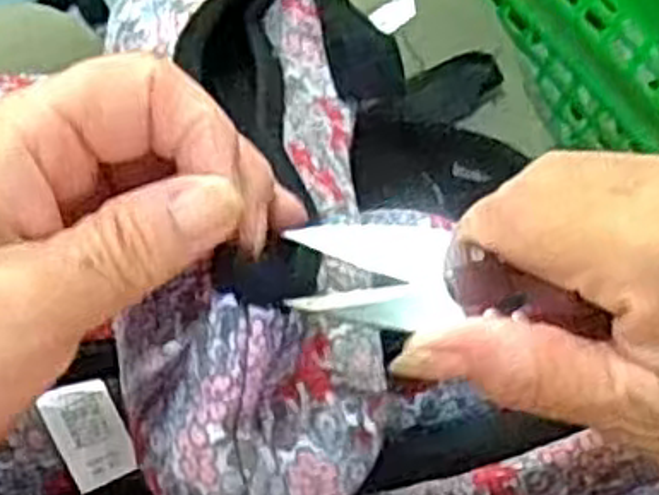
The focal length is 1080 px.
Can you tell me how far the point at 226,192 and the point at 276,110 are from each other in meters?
0.101

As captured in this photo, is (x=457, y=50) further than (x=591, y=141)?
No

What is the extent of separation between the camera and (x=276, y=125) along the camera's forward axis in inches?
12.66

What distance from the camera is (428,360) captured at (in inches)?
9.53

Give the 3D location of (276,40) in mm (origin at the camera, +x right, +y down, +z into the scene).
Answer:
(-19, -71, 381)

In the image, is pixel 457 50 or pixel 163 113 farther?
pixel 457 50

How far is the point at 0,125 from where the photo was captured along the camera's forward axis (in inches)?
8.86

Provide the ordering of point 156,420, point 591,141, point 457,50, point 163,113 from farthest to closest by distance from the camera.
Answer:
point 591,141
point 457,50
point 156,420
point 163,113

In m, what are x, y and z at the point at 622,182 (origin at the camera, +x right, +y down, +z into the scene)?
(0.065, -0.014, 0.250)

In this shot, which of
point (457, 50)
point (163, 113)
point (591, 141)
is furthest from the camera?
point (591, 141)

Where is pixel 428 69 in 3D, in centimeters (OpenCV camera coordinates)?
(4.3, -7.7, 48.4)

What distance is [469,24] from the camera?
491 millimetres

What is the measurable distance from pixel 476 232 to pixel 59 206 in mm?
97

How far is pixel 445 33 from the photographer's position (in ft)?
1.603

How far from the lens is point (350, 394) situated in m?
0.283

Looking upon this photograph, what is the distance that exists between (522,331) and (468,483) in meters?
0.081

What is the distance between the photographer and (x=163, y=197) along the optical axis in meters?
0.234

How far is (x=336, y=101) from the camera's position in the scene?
376 millimetres

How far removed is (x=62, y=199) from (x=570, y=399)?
0.121 meters

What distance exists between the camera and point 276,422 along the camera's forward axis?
0.265 meters

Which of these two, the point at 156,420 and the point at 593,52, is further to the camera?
the point at 593,52
